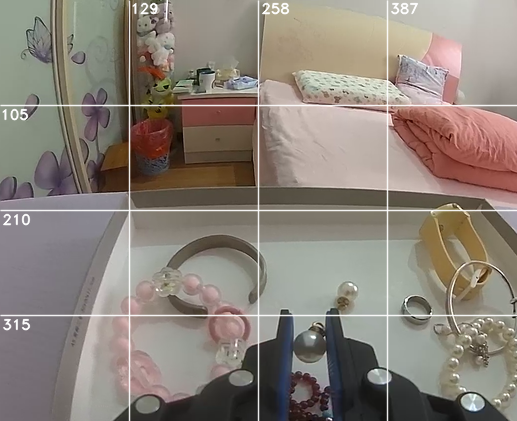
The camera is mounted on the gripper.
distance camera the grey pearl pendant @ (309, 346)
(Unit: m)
0.11 m

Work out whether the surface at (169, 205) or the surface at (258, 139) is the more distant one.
the surface at (258, 139)

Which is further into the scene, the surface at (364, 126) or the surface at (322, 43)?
the surface at (322, 43)

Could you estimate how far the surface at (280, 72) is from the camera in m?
1.86 m

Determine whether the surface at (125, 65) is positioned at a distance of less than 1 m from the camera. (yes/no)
no

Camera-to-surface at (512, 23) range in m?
1.55 m

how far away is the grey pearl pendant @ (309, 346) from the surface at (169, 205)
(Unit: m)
0.16 m

